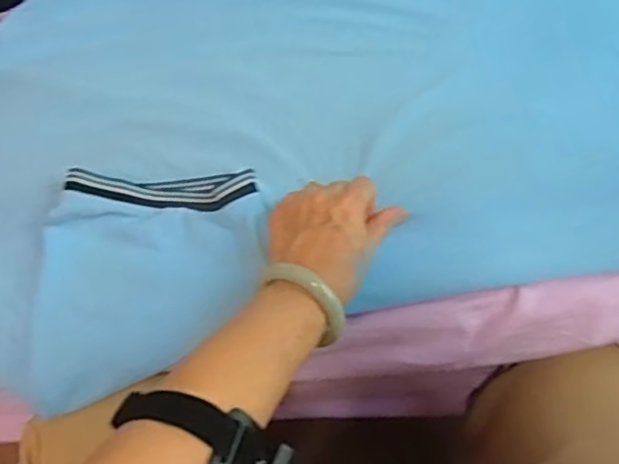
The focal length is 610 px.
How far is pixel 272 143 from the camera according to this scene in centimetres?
52.3

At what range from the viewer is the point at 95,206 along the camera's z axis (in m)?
0.470

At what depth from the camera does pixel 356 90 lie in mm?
553

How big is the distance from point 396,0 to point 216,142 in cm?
25.5

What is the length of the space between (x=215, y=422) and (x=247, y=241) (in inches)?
6.25

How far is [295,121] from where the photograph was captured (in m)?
0.537

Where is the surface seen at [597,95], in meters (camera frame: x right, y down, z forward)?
(0.269, -0.128, 0.539)

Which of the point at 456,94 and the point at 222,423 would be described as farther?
the point at 456,94

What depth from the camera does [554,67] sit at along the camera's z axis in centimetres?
55.7

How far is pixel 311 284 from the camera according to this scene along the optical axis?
0.418 m

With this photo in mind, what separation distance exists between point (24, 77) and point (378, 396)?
0.442 metres

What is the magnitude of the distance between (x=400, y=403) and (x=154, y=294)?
0.905ft

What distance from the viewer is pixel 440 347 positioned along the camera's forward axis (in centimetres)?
47.5

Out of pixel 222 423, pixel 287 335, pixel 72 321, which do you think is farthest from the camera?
pixel 72 321

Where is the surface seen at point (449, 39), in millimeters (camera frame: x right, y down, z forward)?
(141, -195, 580)

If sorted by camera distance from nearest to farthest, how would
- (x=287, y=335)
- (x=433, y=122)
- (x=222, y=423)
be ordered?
(x=222, y=423) < (x=287, y=335) < (x=433, y=122)

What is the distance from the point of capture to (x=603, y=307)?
473mm

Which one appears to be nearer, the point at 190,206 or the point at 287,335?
the point at 287,335

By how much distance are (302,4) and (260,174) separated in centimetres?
21.3

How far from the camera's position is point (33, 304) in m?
0.455

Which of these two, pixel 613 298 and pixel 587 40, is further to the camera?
pixel 587 40

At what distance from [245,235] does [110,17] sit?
0.916 feet

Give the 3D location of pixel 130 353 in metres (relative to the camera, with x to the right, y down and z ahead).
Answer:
(-0.128, 0.084, 0.463)
